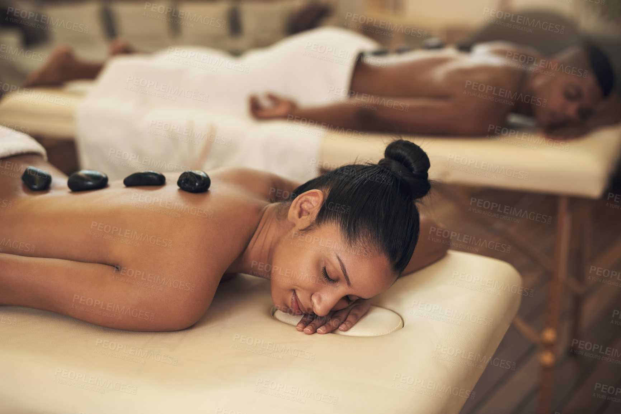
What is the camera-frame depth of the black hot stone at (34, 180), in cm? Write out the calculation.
Opposite edges: (21, 179), (51, 179)
Actual size parallel to the image plane ~ 5.5 cm
Apparent size = 51 - 21 = 30 px
Focal length ~ 510 px
Depth = focal length * actual size / apparent size = 510 * 5.5 / 30 = 93.5 cm
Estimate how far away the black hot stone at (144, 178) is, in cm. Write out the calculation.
Opposite edges: (123, 179), (165, 178)
Actual size parallel to the image plane ~ 7.4 cm
Apparent size = sqrt((165 - 123)**2 + (179 - 178)**2) = 42 px
Depth = focal length * actual size / apparent size = 510 * 7.4 / 42 = 89.9 cm
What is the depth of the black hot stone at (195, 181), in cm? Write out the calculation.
Opposite edges: (177, 182), (210, 182)
Actual size parallel to the image plane ~ 5.7 cm
Apparent size = 210 - 177 = 33 px
Depth = focal length * actual size / apparent size = 510 * 5.7 / 33 = 88.1 cm
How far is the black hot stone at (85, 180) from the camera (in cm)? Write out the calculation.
Opposite edges: (67, 183), (108, 178)
Actual size parallel to the image plane ~ 7.4 cm
Apparent size = sqrt((108 - 67)**2 + (183 - 178)**2) = 41 px
Depth = focal length * actual size / apparent size = 510 * 7.4 / 41 = 92.0 cm
